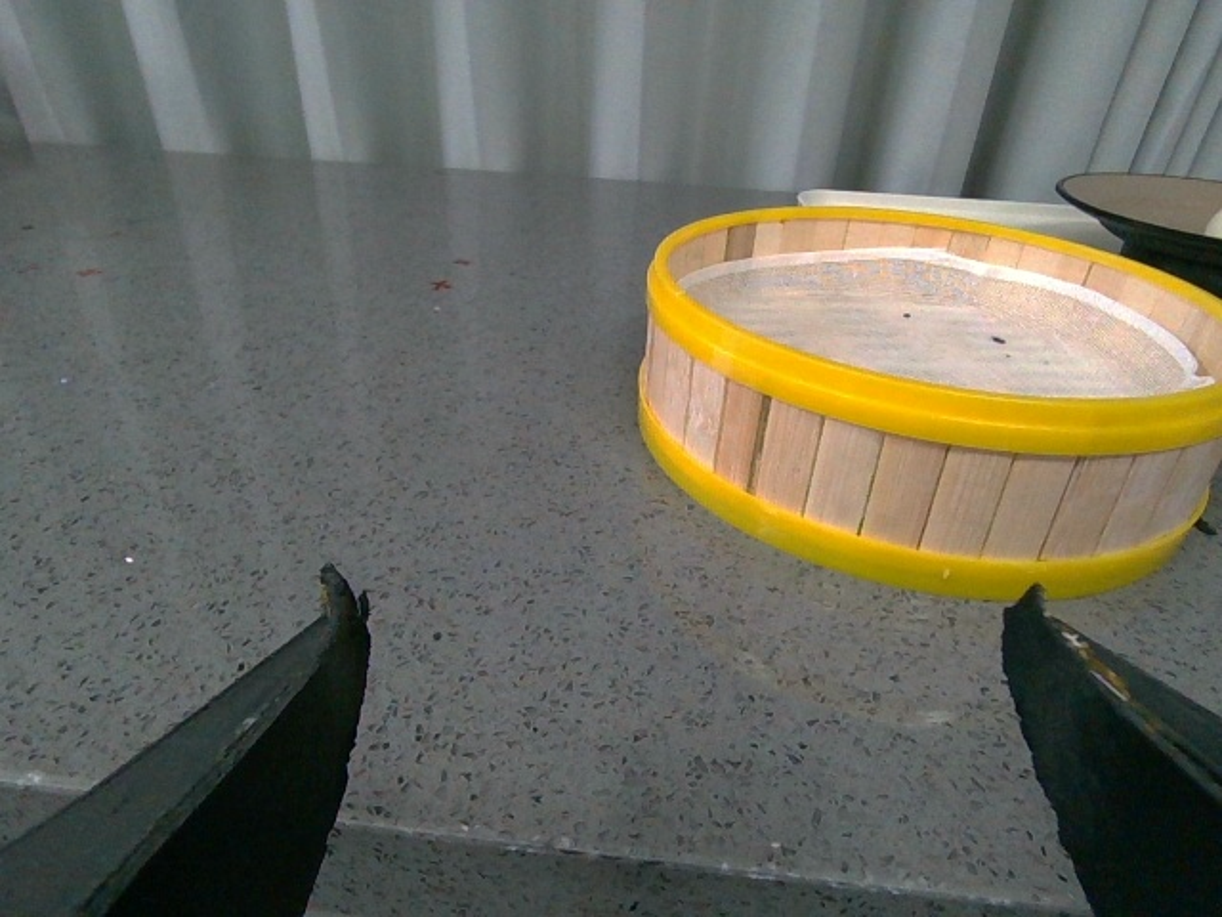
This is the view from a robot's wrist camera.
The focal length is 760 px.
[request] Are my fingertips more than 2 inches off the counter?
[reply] Yes
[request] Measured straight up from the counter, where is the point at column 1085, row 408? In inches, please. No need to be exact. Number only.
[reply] 3
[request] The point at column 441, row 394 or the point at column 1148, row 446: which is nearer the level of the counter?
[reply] point at column 441, row 394
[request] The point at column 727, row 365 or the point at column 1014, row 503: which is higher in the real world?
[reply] point at column 727, row 365
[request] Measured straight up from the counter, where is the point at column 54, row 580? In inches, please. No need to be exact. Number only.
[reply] 0
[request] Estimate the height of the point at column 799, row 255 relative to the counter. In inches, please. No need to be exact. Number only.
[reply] 2
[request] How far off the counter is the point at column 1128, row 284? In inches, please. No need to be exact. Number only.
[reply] 2
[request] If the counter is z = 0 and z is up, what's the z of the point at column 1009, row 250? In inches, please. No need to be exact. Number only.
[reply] 2
